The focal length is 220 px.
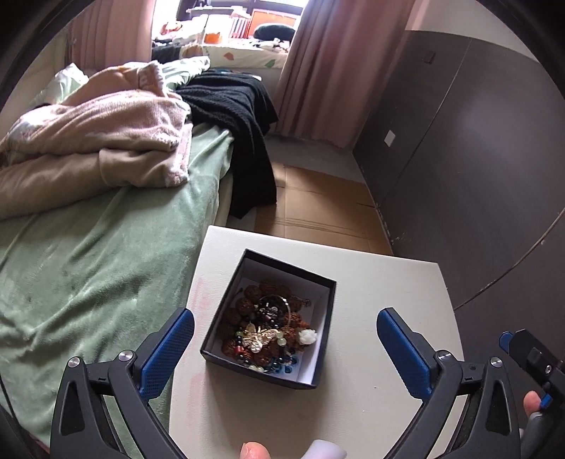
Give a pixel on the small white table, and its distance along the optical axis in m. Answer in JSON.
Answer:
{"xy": [388, 290], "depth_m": 0.304}

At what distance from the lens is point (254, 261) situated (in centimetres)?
22.6

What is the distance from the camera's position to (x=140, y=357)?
6.2 cm

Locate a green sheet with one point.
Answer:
(88, 265)

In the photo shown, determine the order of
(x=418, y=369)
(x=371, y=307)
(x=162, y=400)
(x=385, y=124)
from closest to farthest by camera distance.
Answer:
(x=418, y=369), (x=162, y=400), (x=371, y=307), (x=385, y=124)

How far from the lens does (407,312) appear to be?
28.5 cm

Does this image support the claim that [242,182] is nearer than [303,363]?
No

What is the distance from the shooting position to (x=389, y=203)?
3.519ft

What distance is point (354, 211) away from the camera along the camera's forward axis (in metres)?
1.122

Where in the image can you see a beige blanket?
[99,141]

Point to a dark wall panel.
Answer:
[477,159]

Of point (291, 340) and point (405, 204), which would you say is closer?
point (291, 340)

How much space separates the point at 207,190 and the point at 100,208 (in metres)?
0.199

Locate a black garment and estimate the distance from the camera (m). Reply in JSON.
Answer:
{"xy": [240, 117], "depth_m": 0.531}

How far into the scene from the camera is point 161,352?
0.229ft

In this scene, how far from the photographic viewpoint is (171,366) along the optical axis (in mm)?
74

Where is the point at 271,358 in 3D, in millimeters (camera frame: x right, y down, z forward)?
(-12, 105, 184)

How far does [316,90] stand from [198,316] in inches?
57.55

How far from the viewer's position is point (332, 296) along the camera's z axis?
8.36 inches

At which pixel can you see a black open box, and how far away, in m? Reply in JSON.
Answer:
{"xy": [325, 311], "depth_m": 0.211}

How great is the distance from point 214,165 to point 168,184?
12.3 cm

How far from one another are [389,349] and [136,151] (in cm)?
41.6

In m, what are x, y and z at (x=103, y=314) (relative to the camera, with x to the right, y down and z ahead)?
(-0.213, 0.081, 0.180)
